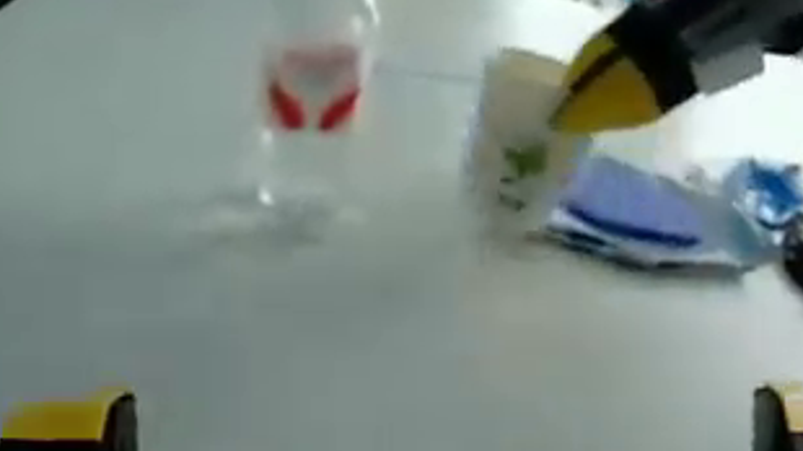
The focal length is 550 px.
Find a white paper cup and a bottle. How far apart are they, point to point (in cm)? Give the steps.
White paper cup: pixel (521, 161), depth ≈ 26.2 cm
Bottle: pixel (319, 45), depth ≈ 25.0 cm
Offset across the image ≈ 11.0 cm
Depth offset = 26.2 − 25.0 = 1.2 cm
Straight-line distance = √(offset across the image² + depth offset²) = √(11.0² + 1.2²) = 11.1 cm
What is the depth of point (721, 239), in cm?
37.2
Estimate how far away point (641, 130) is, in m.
0.563
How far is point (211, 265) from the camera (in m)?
0.262
